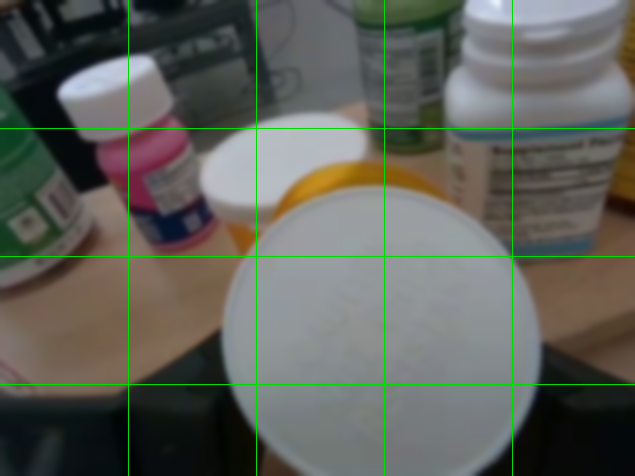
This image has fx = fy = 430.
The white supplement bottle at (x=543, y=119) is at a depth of 11.5 cm.
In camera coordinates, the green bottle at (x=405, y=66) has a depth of 18.9 cm.
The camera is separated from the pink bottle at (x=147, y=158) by 16.8 cm.
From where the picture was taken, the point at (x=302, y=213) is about 6.7 cm away.
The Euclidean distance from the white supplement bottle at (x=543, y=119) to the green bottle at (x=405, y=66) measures 8.9 cm.
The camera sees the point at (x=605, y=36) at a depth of 10.4 cm.
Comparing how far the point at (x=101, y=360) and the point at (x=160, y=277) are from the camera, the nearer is the point at (x=101, y=360).
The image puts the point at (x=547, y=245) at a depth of 14.5 cm.
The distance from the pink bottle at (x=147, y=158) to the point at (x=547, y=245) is 15.1 cm.
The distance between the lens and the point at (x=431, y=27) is 17.9 cm.
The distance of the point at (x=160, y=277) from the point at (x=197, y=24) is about 247.0 cm.
